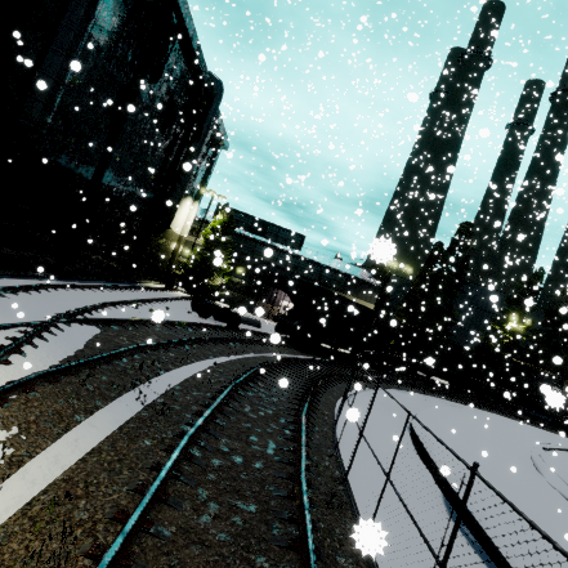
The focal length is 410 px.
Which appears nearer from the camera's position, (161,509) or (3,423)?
(161,509)

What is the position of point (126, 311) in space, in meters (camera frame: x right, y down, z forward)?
(-6.79, 1.14, 18.25)

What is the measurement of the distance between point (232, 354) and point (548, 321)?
40.2 m

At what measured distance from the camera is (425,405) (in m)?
24.7

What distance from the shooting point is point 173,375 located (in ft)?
38.3

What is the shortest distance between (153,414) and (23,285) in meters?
8.67

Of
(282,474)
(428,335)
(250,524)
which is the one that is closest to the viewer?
(250,524)

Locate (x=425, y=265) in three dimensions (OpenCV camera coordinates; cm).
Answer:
(1885, -244, 5383)

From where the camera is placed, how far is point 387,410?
19.2m

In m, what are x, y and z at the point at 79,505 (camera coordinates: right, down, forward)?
(-2.31, 2.50, 4.89)

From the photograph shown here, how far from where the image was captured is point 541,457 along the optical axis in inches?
775

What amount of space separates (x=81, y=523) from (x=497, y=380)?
151 feet

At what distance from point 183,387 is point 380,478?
525cm

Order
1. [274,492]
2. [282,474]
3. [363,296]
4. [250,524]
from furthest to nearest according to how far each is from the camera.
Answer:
[363,296] → [282,474] → [274,492] → [250,524]

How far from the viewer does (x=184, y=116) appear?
98.7 ft

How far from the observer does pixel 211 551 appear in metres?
4.86

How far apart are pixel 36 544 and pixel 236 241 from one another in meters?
41.3

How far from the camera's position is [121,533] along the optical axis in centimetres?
427

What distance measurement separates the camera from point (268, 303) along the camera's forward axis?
4662 centimetres

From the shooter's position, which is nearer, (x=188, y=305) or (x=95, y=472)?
(x=95, y=472)

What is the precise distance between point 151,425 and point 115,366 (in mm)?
2941

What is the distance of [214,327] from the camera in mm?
22175

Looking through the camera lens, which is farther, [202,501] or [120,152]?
[120,152]
